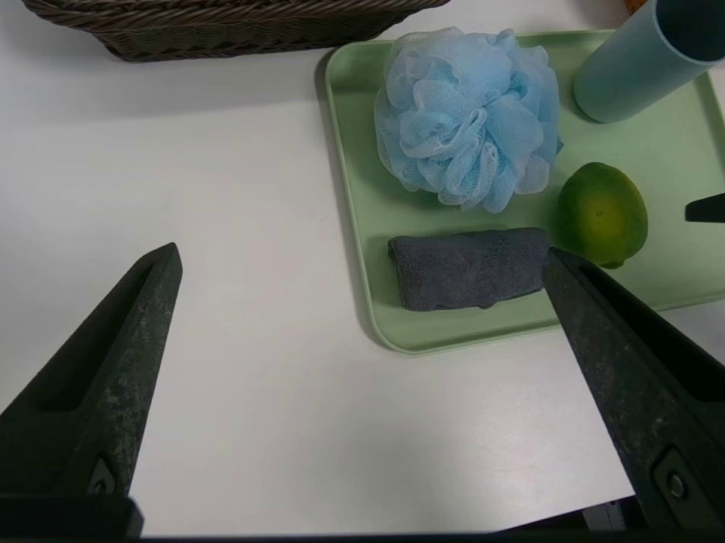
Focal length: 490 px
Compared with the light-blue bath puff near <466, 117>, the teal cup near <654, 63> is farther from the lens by 0.061 m.
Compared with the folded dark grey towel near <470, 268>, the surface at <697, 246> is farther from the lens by 0.109 m.
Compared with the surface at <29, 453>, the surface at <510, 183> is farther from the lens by 0.275 m.
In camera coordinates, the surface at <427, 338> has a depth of 0.389 m.
